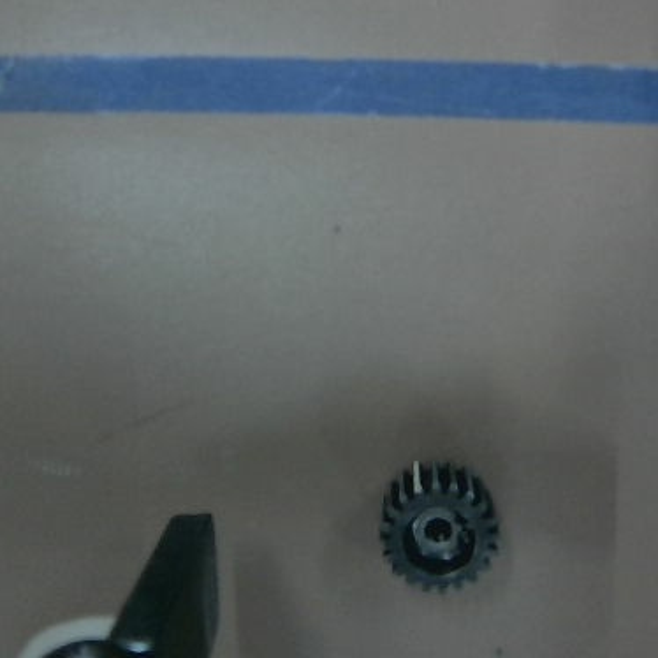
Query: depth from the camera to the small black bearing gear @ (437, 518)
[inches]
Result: About 5.9 inches
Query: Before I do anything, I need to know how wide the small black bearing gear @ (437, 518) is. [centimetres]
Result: About 2.1 centimetres
